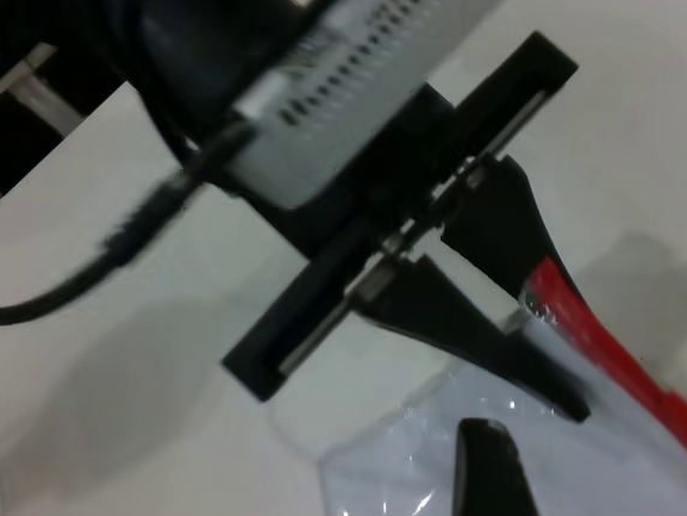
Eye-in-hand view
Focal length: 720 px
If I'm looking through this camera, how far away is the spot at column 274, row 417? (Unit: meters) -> 0.397
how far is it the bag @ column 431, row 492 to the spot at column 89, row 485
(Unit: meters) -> 0.233
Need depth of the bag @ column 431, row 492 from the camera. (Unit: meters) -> 0.326
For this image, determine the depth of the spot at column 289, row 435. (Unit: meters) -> 0.385
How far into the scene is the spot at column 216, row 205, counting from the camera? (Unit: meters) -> 0.523
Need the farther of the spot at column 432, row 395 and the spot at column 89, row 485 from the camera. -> spot at column 89, row 485
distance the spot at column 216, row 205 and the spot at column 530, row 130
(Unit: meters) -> 0.230
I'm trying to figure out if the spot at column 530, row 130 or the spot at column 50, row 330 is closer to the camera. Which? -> spot at column 530, row 130
